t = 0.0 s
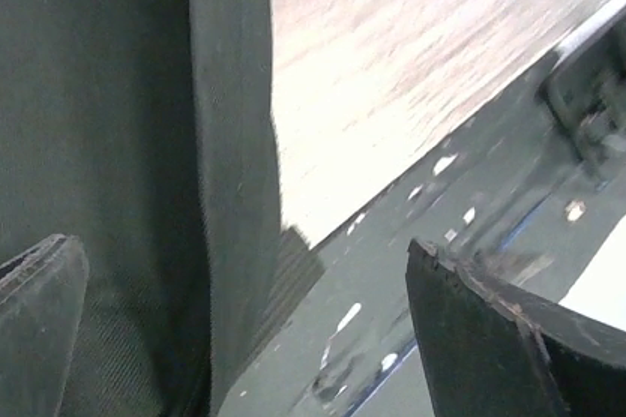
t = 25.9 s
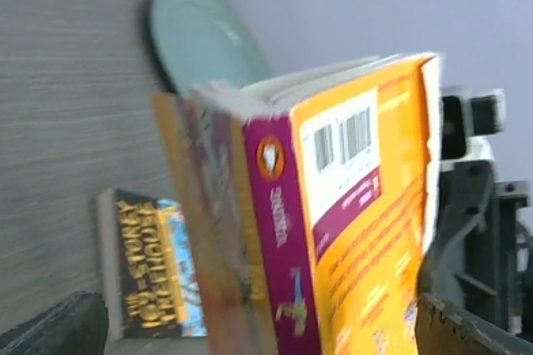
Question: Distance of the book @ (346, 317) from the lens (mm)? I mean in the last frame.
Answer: roughly 165 millimeters

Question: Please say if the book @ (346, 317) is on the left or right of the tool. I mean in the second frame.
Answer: right

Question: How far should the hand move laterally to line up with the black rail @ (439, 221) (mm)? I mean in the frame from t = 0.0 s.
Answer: 89 millimeters to the right

